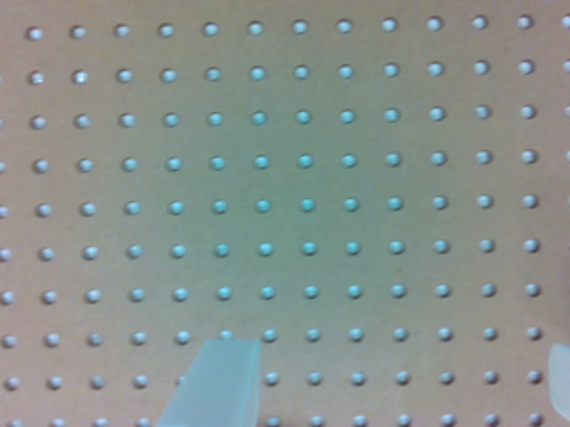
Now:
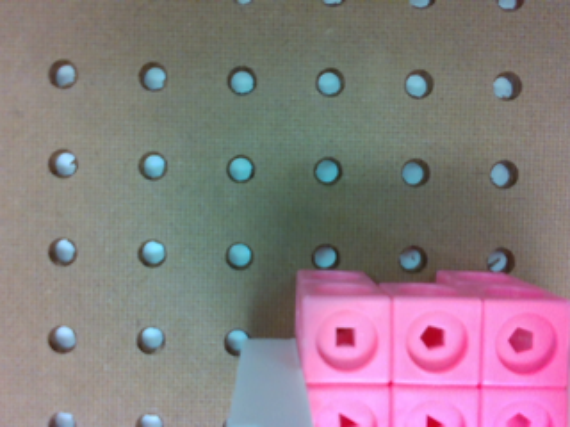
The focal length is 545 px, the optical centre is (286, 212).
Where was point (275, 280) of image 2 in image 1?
out of view
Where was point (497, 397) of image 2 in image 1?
out of view
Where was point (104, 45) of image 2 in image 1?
[155, 365]
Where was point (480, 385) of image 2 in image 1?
out of view
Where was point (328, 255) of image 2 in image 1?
out of view
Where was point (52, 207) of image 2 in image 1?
out of view
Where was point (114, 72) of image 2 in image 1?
[160, 377]
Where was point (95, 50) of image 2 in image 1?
[151, 368]
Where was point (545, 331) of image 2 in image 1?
out of view
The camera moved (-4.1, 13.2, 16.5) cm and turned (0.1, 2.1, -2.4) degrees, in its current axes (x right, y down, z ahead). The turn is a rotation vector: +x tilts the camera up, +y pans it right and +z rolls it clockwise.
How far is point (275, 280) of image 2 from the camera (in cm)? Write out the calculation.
Match in image 1: out of view, so can't triangulate
Depth ≈ 15.4 cm
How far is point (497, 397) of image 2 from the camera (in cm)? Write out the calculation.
Match in image 1: out of view, so can't triangulate
Depth ≈ 11.7 cm
